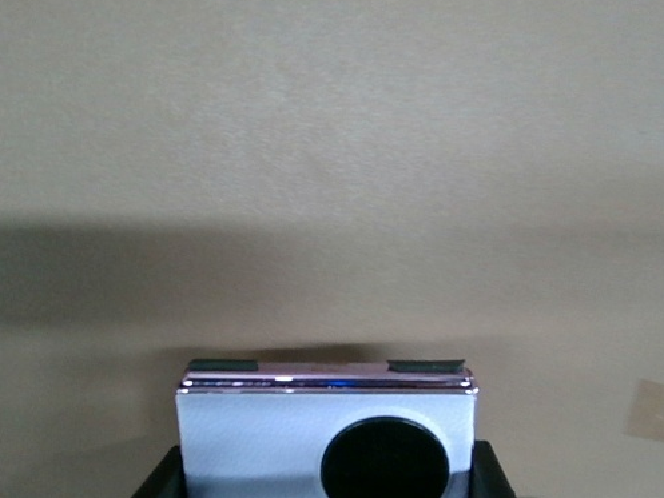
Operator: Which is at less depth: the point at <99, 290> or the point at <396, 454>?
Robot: The point at <396, 454> is in front.
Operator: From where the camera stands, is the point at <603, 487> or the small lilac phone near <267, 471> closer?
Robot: The small lilac phone near <267, 471> sits closer.
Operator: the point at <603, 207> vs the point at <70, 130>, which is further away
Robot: The point at <603, 207>.
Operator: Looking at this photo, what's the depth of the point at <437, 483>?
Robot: The camera is 0.125 m from the point at <437, 483>.
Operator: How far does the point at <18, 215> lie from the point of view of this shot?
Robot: The depth is 0.147 m.
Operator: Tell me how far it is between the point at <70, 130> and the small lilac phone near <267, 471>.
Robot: It's about 0.106 m.
